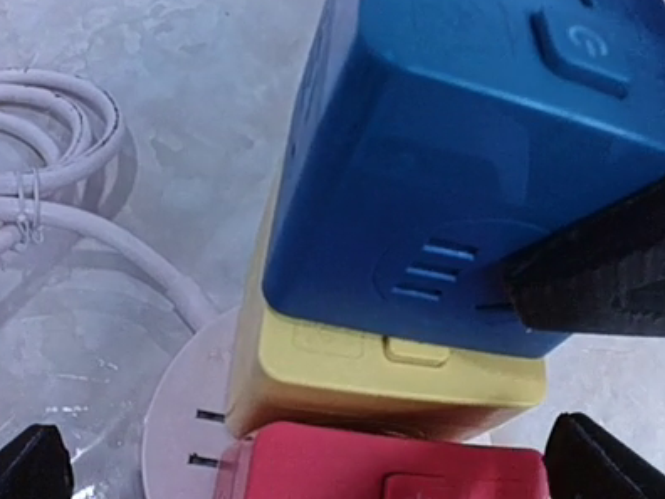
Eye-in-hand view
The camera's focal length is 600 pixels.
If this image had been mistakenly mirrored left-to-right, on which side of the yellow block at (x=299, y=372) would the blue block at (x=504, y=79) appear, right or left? left
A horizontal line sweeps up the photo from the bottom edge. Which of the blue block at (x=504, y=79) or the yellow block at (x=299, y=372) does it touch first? the yellow block
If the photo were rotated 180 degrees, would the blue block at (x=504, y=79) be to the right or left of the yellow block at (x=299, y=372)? left
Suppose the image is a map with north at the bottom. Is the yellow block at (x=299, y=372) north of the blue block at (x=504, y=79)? yes
